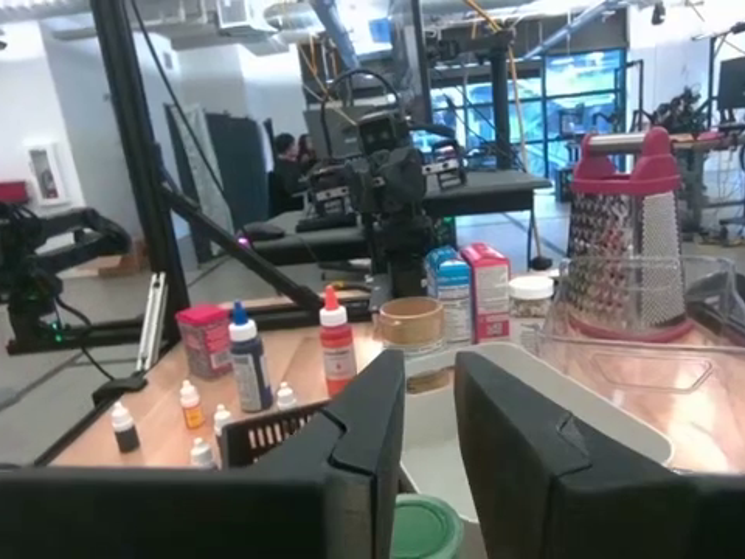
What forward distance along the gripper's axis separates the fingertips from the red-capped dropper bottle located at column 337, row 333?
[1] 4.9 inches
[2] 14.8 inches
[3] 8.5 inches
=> [2]
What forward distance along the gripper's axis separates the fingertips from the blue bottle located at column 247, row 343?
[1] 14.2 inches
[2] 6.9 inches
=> [1]
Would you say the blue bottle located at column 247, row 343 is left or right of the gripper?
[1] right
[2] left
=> [2]
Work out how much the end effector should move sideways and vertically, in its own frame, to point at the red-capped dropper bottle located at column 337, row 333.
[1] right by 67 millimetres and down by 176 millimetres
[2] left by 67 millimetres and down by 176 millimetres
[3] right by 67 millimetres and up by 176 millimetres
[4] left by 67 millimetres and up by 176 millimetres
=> [2]
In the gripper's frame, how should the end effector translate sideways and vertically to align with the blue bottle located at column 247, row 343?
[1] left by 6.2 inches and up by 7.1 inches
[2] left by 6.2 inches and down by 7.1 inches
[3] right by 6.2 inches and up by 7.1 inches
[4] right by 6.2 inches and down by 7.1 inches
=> [2]
